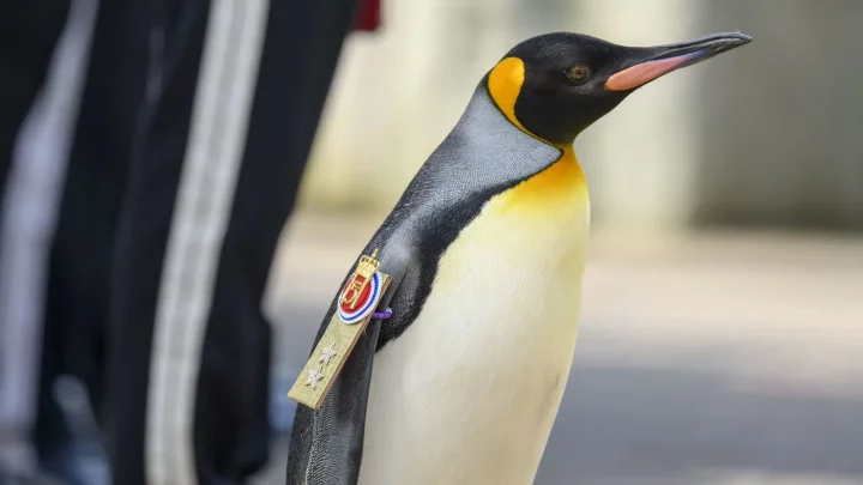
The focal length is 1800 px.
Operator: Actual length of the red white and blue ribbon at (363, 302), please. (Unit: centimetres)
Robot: Somewhere around 4.5 cm.
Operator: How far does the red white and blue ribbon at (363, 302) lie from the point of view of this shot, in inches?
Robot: The red white and blue ribbon at (363, 302) sits about 56.7 in away.
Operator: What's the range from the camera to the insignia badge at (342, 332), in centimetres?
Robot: Maybe 143.8 cm.
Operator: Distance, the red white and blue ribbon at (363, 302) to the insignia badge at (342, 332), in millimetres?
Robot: Looks like 29 mm.
